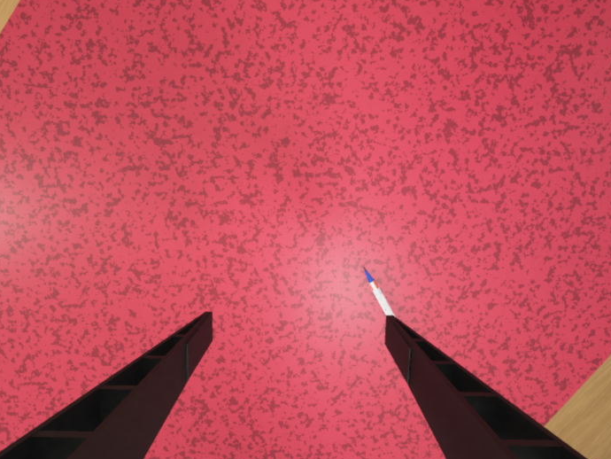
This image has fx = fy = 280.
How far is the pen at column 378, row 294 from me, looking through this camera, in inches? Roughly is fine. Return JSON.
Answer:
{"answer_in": 11}
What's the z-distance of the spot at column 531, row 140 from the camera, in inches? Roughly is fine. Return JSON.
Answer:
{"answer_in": 10}
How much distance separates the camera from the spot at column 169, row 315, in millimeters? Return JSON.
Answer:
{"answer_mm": 274}
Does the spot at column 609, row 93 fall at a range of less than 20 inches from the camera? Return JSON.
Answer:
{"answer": true}
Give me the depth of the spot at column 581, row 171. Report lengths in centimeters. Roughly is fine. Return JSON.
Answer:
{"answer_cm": 27}
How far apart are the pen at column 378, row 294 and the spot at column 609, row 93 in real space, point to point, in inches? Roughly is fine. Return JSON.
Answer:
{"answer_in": 11}
